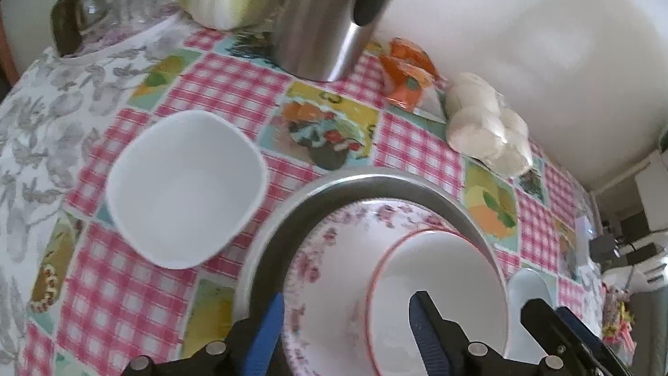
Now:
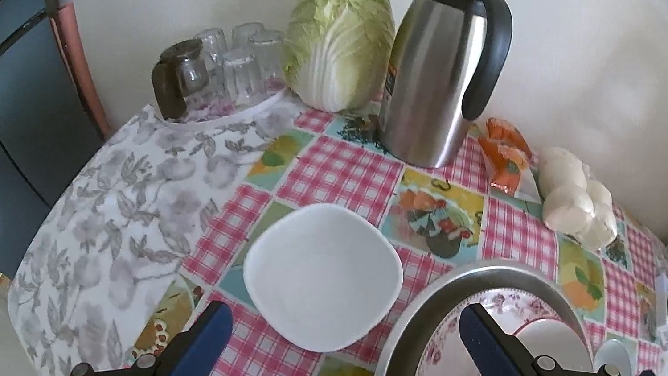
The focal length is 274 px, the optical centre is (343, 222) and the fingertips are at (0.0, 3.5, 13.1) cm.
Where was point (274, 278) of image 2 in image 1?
[134, 195]
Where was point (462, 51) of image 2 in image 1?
out of view
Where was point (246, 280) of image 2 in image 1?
[108, 199]
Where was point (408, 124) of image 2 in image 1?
[300, 36]
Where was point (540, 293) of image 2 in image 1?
[437, 208]
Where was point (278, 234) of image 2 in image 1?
[140, 147]
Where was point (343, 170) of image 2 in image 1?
[226, 84]
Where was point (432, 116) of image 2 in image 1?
[326, 28]
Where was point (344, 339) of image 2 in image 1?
[199, 252]
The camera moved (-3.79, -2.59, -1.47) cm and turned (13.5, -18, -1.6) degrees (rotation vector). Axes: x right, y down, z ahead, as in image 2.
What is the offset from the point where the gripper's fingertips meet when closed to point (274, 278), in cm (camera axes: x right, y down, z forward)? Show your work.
In image 1: (134, 195)
Lens distortion: too large to triangulate
Depth by eye: about 23.2 cm
Right of the camera: about -6.1 cm
Down from the camera: about 4.9 cm
From the fingertips = (right, down, depth) - fingertips = (-6.1, 4.9, 23.2) - (0.0, 3.5, 13.1) = (-6.1, 1.4, 10.1) cm
Would closing now pinch that exact spot? no
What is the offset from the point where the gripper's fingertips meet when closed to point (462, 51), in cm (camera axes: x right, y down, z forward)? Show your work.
In image 1: out of view, so can't triangulate
Depth by eye: about 22.6 cm
Right of the camera: about 12.4 cm
Down from the camera: about -18.0 cm
From the fingertips = (right, down, depth) - fingertips = (12.4, -18.0, 22.6) - (0.0, 3.5, 13.1) = (12.4, -21.5, 9.5) cm
Would closing now pinch that exact spot? no
